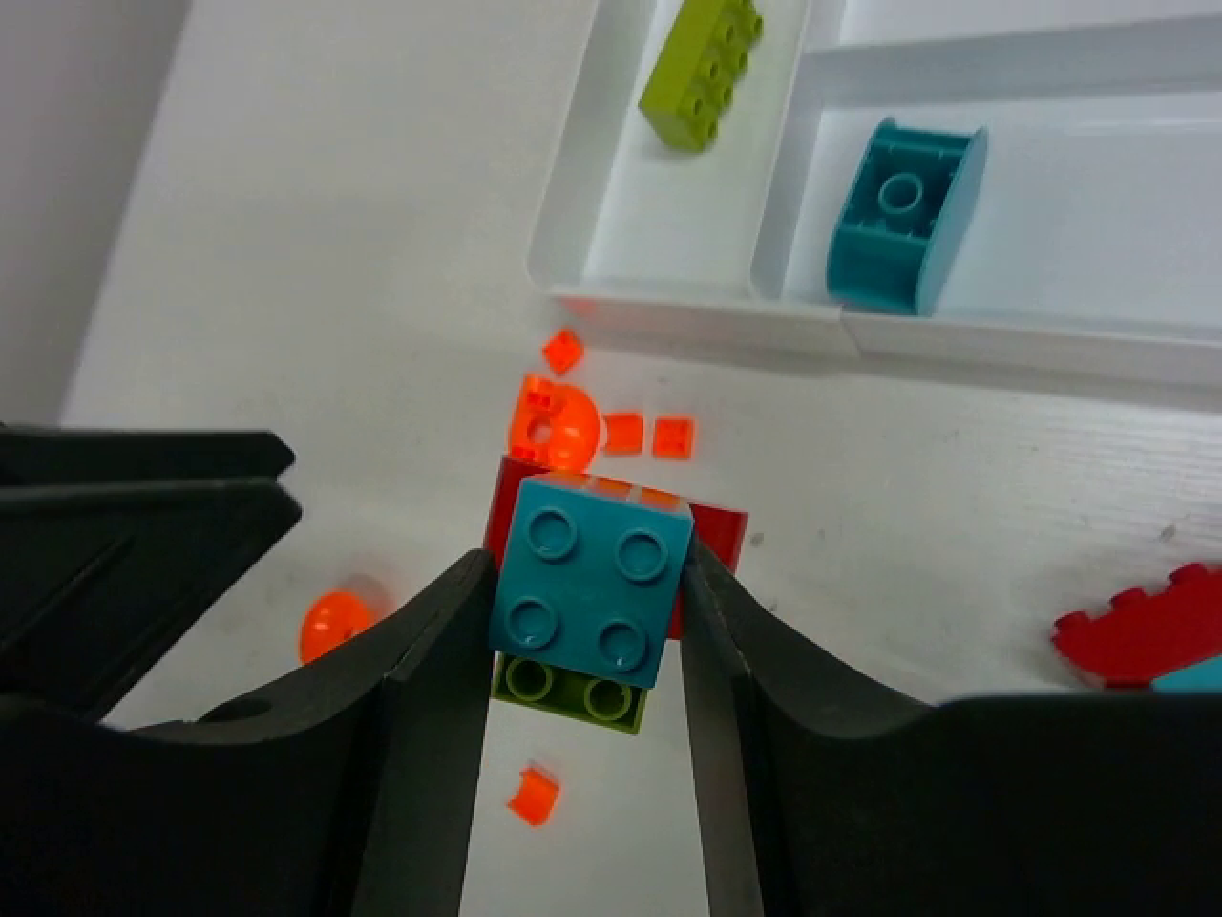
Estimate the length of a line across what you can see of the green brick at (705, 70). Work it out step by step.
Physical span ≈ 3.4 cm
Edges: (661, 51), (733, 83)
Span in the image = sqrt((733 - 661)^2 + (83 - 51)^2) = 79 px
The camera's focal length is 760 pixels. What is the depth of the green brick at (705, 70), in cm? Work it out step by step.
Distance = focal length * physical span / span in the image = 760 * 3.4 / 79 = 32.7 cm
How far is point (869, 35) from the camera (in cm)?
29.8
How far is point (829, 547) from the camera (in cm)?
27.4
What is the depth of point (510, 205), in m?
0.375
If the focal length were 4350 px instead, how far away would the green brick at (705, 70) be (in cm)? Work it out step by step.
Distance = focal length * physical span / span in the image = 4350 * 3.4 / 79 = 187.2 cm
